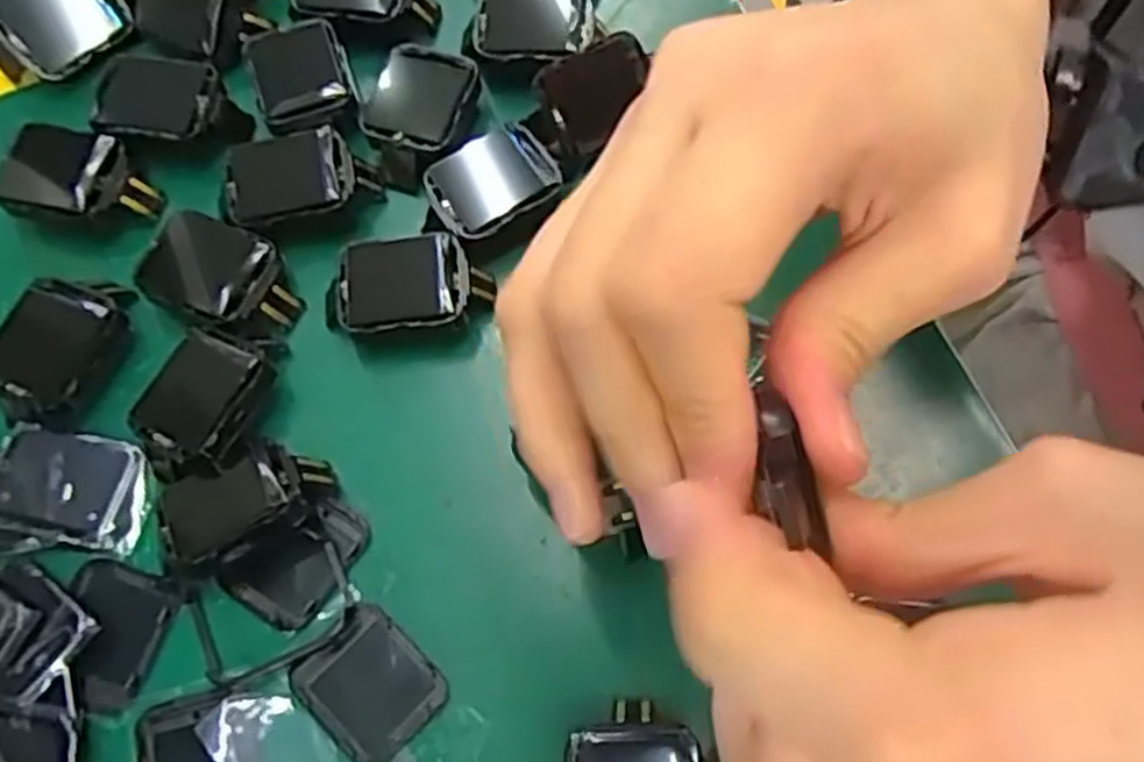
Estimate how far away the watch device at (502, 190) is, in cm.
28.2
